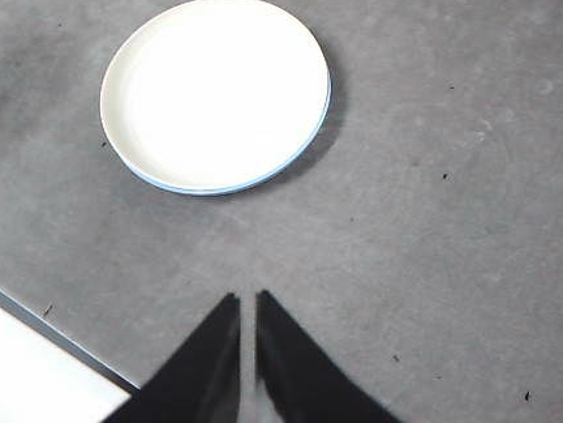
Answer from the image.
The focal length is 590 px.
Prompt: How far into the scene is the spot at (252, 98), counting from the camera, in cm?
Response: 51.9 centimeters

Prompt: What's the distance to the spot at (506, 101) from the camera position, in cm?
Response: 49.2 centimeters

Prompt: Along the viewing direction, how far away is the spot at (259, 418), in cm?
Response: 40.3 centimeters

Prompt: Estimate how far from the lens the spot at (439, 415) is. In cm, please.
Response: 39.2 centimeters

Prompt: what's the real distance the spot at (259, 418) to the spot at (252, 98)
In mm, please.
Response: 265 millimeters

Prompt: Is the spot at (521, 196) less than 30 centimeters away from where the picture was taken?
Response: no

